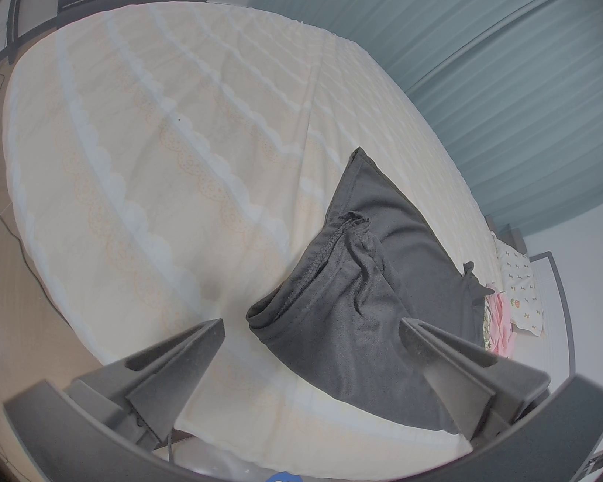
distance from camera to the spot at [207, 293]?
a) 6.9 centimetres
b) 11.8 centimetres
b) 11.8 centimetres
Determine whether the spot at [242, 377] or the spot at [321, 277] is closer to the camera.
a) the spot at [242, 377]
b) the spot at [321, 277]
a) the spot at [242, 377]
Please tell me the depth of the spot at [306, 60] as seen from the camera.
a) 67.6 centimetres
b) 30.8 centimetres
b) 30.8 centimetres
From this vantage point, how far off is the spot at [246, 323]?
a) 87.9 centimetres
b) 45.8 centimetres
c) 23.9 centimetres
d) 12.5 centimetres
d) 12.5 centimetres
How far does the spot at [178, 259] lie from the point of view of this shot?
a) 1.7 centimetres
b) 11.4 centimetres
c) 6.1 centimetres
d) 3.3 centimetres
b) 11.4 centimetres
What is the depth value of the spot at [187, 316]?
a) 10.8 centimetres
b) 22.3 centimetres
a) 10.8 centimetres
